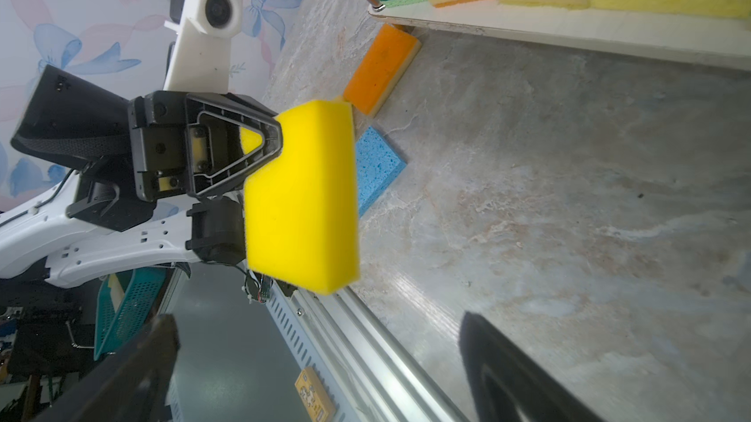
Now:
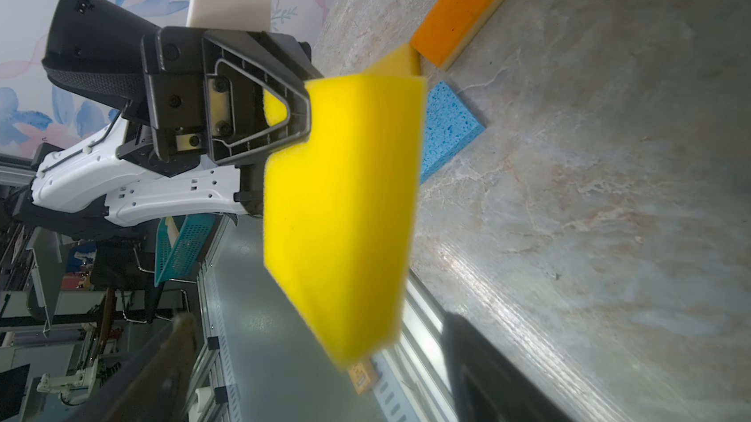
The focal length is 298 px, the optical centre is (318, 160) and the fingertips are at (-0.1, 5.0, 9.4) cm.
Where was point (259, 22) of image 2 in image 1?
[221, 87]
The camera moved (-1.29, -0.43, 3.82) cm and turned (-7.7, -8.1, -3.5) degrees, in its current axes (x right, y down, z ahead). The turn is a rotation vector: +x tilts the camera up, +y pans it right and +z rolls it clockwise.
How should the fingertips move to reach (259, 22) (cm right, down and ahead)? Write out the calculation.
Match in image 1: (221, 87)
Lens distortion: small, but non-square pixels can throw off triangulation
Depth by eye ≈ 18.0 cm
Right of the camera ≈ -3.5 cm
Down from the camera ≈ -7.8 cm
From the fingertips = (right, down, depth) − fingertips = (-3.5, -7.8, 18.0) − (-0.1, 5.0, 9.4) = (-3.4, -12.8, 8.6) cm
Would closing now pinch that exact spot? no
